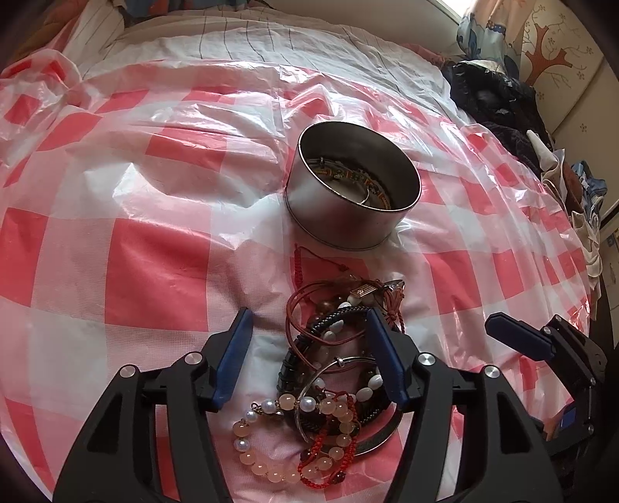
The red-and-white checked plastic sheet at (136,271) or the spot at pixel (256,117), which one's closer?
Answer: The red-and-white checked plastic sheet at (136,271).
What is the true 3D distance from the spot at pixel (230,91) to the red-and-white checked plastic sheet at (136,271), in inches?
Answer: Around 9.2 inches.
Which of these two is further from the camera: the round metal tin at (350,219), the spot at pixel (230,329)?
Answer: The round metal tin at (350,219).
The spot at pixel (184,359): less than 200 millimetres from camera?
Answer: Yep.
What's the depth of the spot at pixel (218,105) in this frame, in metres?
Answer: Around 0.188 metres.
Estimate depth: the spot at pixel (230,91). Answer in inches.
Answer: Around 8.7 inches.
